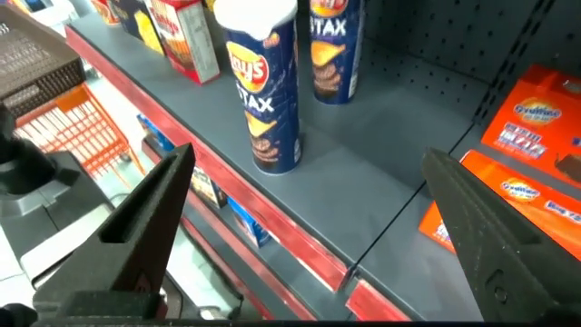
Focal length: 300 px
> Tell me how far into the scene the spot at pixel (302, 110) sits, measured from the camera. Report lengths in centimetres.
~45 cm
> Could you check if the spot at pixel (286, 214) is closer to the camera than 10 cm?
no
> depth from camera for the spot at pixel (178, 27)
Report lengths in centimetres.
~45 cm
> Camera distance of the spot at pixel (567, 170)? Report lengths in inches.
~13 in
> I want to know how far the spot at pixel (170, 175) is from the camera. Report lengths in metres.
~0.10 m
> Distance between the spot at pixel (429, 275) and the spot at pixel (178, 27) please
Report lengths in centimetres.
~47 cm
